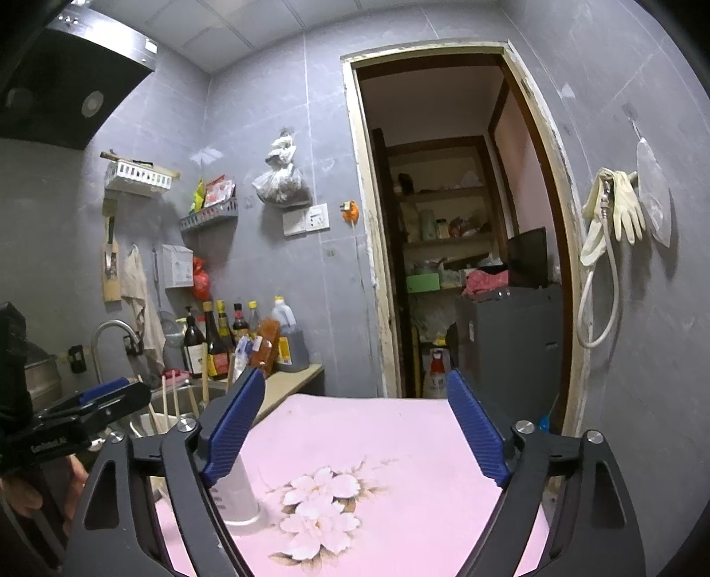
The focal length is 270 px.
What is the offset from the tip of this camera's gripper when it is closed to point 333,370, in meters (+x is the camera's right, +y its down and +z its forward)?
(-0.066, 0.218, 0.787)

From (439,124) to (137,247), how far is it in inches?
85.65

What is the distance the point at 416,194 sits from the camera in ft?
6.531

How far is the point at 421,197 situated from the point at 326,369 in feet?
5.314

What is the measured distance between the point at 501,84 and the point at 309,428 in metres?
1.898

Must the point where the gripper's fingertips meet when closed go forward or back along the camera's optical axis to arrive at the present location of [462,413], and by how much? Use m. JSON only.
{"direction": "back", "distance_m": 0.031}

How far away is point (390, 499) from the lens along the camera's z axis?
26.7 centimetres

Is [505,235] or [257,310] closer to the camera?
[257,310]

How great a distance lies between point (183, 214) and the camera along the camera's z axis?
3.139 ft

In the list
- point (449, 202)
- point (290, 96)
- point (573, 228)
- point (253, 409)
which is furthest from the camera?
point (449, 202)

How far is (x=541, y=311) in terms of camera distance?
1.027 meters

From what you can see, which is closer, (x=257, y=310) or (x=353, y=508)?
(x=353, y=508)

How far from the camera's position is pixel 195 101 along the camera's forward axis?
3.082 feet

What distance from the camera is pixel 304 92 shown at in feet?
2.857

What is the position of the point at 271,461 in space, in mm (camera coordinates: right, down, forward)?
(-130, 266, 369)

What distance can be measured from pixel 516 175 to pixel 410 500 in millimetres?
1819

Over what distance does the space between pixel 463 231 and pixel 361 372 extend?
152.4 centimetres

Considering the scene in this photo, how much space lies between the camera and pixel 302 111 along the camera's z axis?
877mm

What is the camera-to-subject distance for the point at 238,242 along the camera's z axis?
982mm

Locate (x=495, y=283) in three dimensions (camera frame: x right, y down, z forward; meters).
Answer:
(0.923, -0.080, 1.581)

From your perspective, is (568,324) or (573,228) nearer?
(573,228)

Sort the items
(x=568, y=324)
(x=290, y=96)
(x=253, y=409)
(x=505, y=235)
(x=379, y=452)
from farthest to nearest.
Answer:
(x=505, y=235), (x=290, y=96), (x=568, y=324), (x=379, y=452), (x=253, y=409)

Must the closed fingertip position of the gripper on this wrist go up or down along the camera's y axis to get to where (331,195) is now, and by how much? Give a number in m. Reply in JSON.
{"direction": "up", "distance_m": 0.375}

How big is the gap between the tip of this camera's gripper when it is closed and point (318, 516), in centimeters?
25.4

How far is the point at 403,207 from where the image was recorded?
2.058 meters

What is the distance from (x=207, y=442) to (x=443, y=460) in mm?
365

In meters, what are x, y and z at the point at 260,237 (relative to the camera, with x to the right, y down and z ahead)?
(-0.336, -0.216, 0.953)
